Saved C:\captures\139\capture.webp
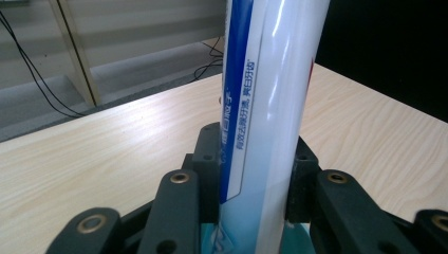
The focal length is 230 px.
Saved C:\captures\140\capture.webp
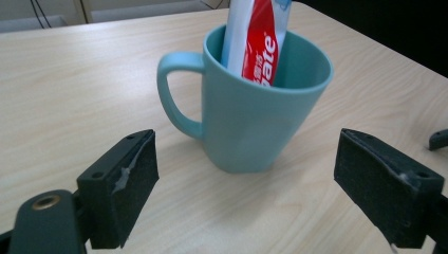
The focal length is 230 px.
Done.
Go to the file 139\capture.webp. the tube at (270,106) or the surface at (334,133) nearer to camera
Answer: The tube at (270,106)
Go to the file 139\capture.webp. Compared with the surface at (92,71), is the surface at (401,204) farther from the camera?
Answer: No
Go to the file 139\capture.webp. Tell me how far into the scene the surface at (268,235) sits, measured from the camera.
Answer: 7.9 cm
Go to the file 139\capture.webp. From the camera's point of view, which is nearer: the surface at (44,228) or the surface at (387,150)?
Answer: The surface at (44,228)
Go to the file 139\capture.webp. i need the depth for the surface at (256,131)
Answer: 6.9 cm
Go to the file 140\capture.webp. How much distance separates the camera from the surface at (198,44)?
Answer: 34.6 cm
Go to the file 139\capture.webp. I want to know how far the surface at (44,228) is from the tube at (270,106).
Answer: 23.6 cm
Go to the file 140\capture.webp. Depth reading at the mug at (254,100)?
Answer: 13.1 cm
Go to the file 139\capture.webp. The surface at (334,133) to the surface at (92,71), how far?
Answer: 169.1 cm
